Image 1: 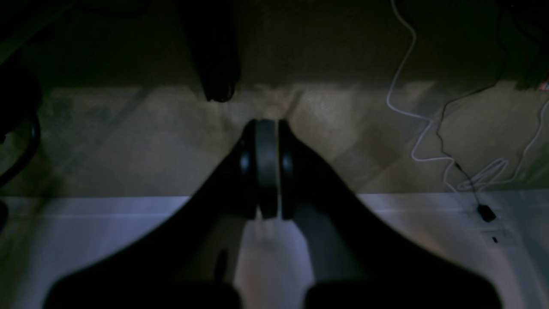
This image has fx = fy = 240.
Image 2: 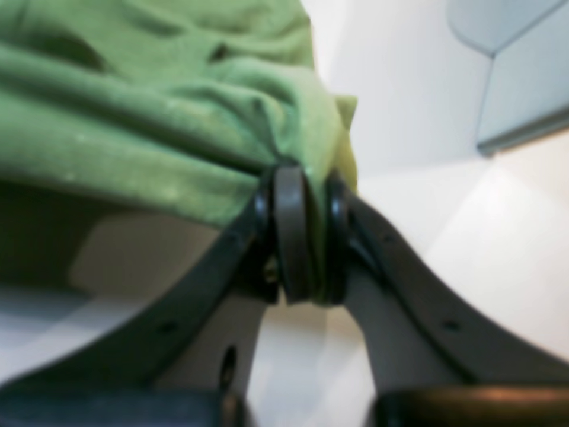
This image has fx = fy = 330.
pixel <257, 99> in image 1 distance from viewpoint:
0.24 meters
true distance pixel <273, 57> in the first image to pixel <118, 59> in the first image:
0.14 meters
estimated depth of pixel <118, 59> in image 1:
0.20 meters
